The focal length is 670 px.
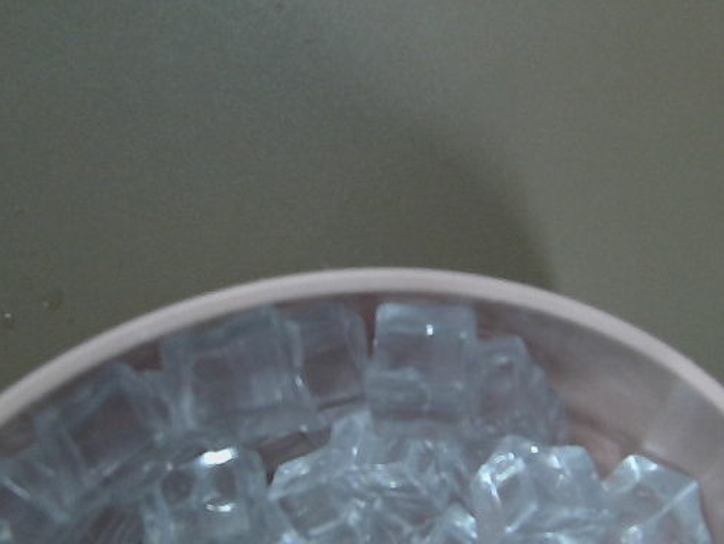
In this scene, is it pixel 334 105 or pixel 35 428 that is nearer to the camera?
pixel 35 428

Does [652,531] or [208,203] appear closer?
[652,531]

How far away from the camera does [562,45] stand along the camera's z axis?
0.686 feet

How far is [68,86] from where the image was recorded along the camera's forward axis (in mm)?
190

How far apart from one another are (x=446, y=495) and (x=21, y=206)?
0.461 ft

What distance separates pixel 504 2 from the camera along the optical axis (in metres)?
0.205

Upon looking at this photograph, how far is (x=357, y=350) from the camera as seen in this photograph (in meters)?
0.143

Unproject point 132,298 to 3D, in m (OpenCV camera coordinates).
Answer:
(-0.067, 0.008, 0.198)

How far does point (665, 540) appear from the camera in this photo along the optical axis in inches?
6.27

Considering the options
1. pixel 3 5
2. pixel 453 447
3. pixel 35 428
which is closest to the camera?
pixel 35 428

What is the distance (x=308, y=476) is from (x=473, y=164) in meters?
0.107

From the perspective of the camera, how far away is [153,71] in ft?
0.632

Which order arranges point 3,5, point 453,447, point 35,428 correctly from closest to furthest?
point 35,428 → point 453,447 → point 3,5

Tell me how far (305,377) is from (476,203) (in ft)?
0.312

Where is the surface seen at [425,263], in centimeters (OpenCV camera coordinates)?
(2.0, -0.3, 20.9)

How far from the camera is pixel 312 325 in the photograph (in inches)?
5.47

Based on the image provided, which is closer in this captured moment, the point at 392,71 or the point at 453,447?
the point at 453,447

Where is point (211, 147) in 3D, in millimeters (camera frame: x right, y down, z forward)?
(-44, -36, 197)

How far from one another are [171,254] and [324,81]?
6.8 centimetres

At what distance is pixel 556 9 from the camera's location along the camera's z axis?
0.208 metres

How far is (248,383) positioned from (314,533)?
50mm

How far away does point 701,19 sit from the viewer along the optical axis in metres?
0.215

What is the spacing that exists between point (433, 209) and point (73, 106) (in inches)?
4.24
